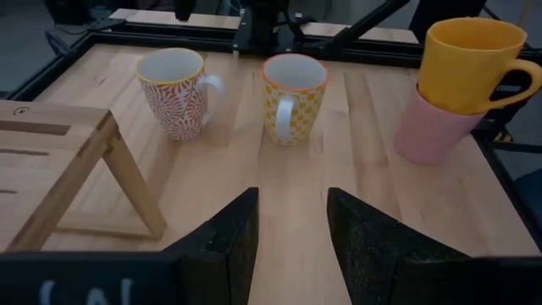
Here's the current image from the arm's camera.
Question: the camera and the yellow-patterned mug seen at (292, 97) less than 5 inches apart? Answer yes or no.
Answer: No.

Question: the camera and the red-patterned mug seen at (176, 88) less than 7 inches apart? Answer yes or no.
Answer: No.

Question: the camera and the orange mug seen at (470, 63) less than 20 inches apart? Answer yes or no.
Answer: Yes.

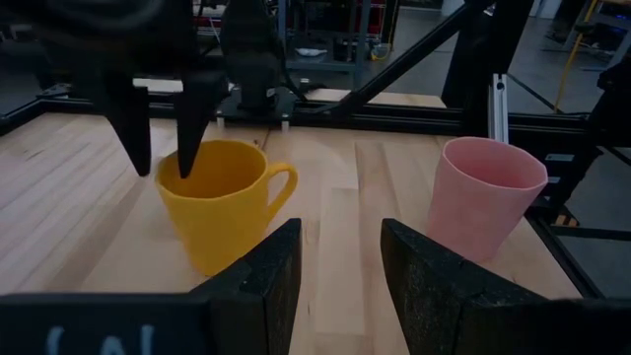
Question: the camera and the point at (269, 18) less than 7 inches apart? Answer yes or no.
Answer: No.

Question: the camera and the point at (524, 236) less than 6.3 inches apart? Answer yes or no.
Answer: No.

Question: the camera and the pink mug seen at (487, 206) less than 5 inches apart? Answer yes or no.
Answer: No.

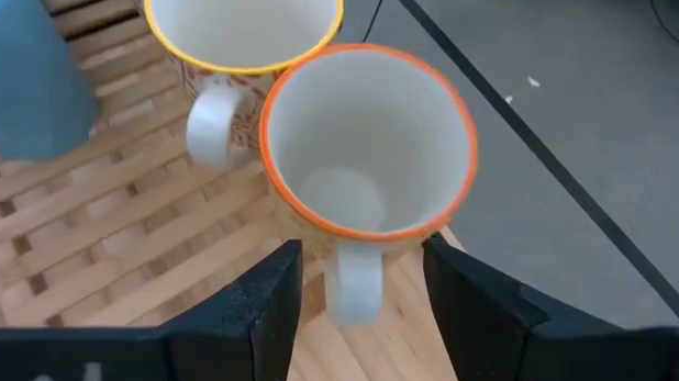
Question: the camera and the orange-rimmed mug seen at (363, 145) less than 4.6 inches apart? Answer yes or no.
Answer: No.

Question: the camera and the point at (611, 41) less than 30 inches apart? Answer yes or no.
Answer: No.

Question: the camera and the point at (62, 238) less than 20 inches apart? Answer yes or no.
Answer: Yes.

